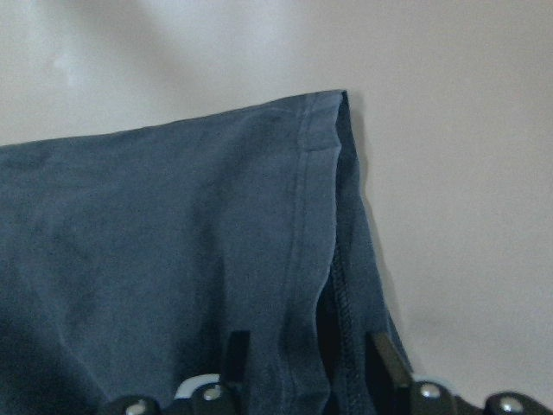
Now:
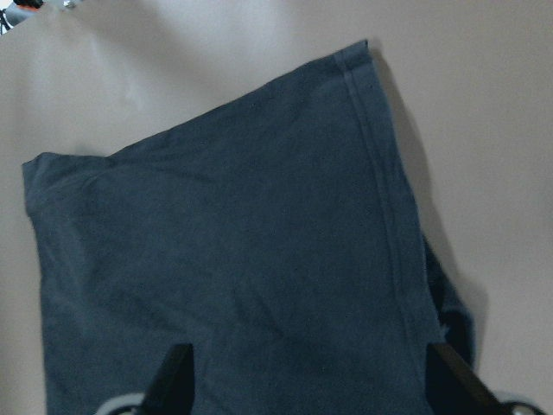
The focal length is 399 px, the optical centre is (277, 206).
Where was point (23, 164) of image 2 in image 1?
out of view
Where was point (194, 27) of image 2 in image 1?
out of view
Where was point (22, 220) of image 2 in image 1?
out of view
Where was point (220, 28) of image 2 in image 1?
out of view
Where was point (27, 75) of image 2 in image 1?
out of view
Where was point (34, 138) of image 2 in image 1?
out of view
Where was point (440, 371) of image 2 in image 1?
on the gripper
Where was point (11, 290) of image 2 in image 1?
out of view
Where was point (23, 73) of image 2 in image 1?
out of view
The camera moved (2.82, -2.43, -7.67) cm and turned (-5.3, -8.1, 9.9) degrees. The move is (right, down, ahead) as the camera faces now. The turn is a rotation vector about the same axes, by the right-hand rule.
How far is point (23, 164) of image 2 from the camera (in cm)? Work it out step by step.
In image 1: out of view, so can't triangulate
Estimated depth ≈ 39.0 cm
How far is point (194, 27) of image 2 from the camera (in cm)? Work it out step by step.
In image 1: out of view, so can't triangulate
Estimated depth ≈ 34.8 cm
